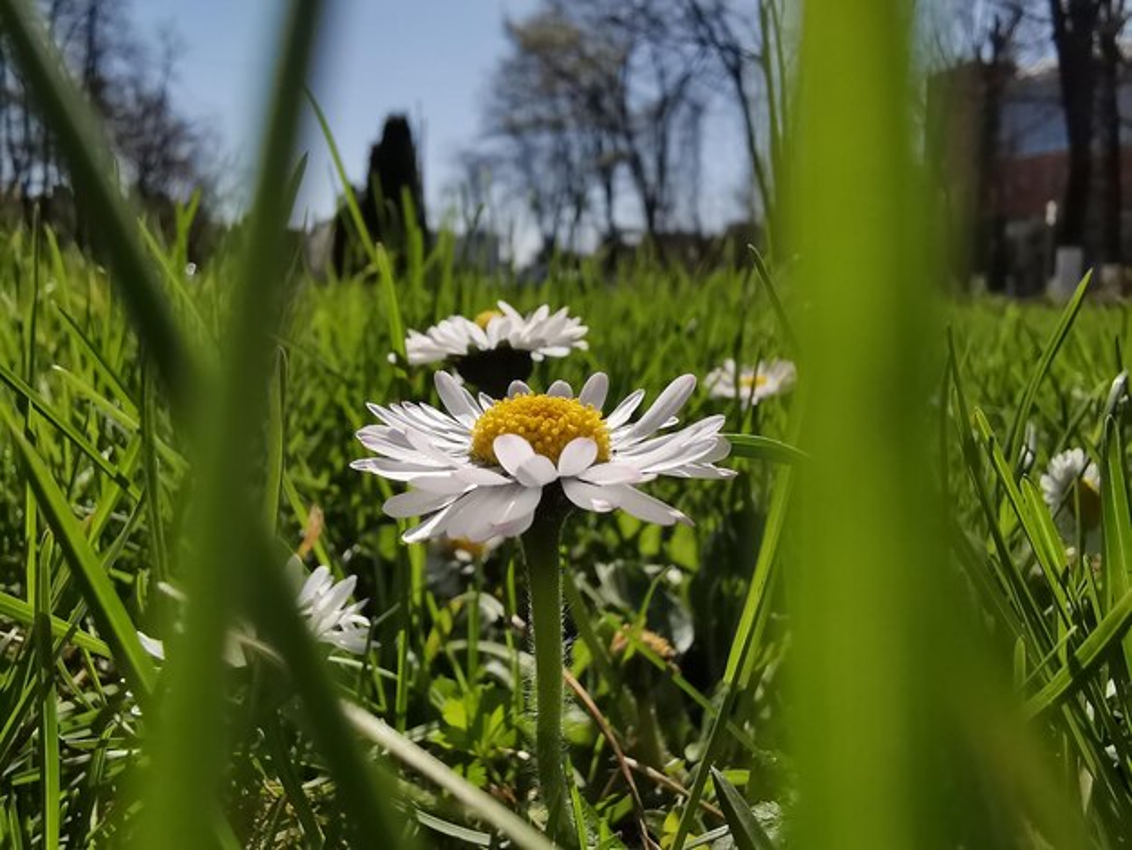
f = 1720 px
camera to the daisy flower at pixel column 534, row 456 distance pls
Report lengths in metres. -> approximately 0.104m
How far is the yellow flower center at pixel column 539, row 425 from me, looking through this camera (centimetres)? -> approximately 11.5cm
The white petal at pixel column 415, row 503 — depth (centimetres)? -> approximately 10.5cm
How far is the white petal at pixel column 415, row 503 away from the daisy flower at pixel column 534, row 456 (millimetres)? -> approximately 8mm
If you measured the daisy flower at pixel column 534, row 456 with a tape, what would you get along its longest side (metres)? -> approximately 0.024m
